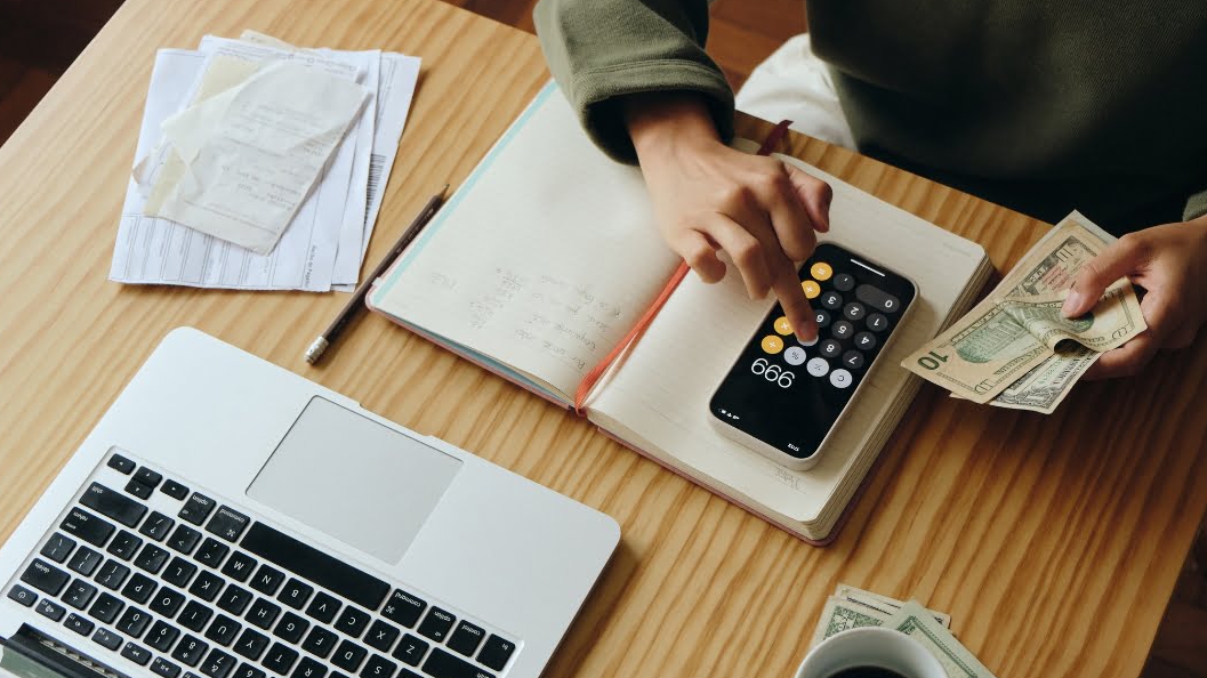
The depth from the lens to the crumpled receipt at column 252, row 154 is 0.93 metres.
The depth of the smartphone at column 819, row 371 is 0.83 metres.
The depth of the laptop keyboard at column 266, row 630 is 0.80 metres.
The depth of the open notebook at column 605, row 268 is 0.87 metres.
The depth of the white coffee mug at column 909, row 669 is 0.74 metres.
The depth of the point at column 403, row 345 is 0.88 metres.
